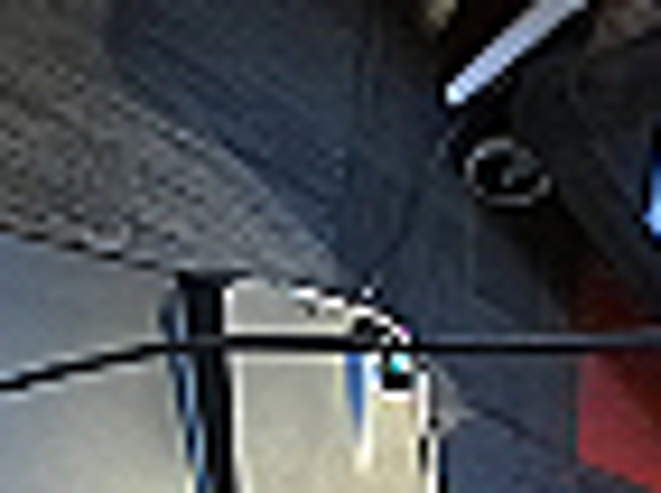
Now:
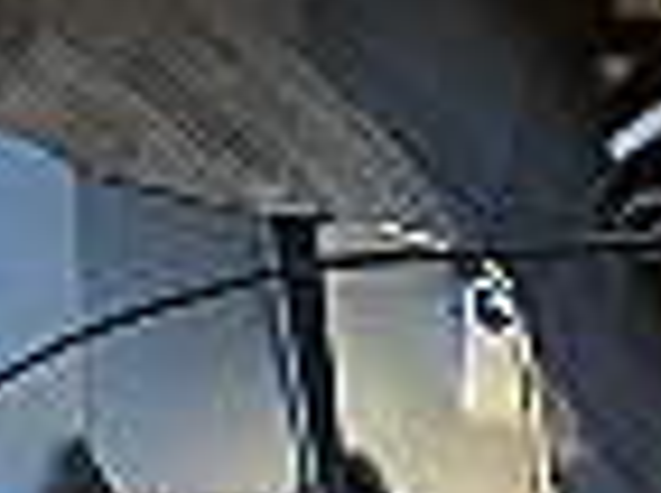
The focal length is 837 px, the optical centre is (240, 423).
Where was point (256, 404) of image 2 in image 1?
[155, 459]
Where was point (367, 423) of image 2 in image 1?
[265, 481]
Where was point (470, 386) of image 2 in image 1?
[367, 442]
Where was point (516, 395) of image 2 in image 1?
[414, 451]
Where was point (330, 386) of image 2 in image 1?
[228, 441]
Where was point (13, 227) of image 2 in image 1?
out of view
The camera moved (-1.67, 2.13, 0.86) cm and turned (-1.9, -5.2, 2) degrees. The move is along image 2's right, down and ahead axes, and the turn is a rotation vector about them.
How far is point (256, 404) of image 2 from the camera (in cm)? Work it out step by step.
Same point in image 1: (155, 459)
Lens distortion: small
Without the rotation = (155, 459) rotated by (1.9, 5.2, -2) degrees = (232, 433)
Shift in y = 433 - 404 = 29 px
Pixels from centre = 433 - 423 = 10 px
Depth = (focal length * move down - pixels from centre * move ahead) / shift = (837 * 2.13 - 10 * 0.86) / 29 = (1782.81 - 8.6) / 29 = 1774.21 / 29 = 61.2 cm
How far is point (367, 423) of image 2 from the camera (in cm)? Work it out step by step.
Same point in image 1: (265, 481)
Lens distortion: small
Without the rotation = (265, 481) rotated by (1.9, 5.2, -2) degrees = (343, 451)
Shift in y = 451 - 423 = 28 px
Pixels from centre = 451 - 423 = 28 px
Depth = (focal length * move down - pixels from centre * move ahead) / shift = (837 * 2.13 - 28 * 0.86) / 28 = (1782.81 - 24.08) / 28 = 1758.73 / 28 = 62.8 cm
